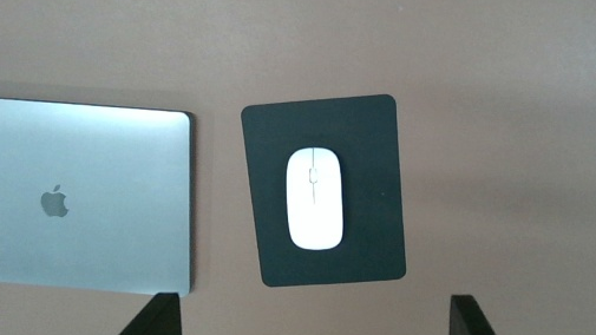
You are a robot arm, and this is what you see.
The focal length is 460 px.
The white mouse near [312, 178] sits 0.32 metres from the gripper's fingertips.
